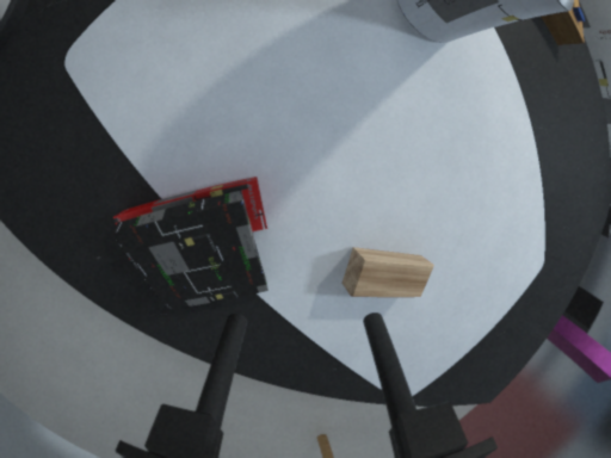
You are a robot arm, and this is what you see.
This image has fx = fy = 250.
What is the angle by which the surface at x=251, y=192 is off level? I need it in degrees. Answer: 0 degrees.
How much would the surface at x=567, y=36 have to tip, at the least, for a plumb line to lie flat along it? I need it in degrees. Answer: 0 degrees.
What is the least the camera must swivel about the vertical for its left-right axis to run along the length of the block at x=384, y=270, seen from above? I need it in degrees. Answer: 13 degrees.
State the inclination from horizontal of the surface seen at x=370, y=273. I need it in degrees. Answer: 0 degrees.
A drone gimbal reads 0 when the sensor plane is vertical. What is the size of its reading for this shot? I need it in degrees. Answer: 67 degrees.
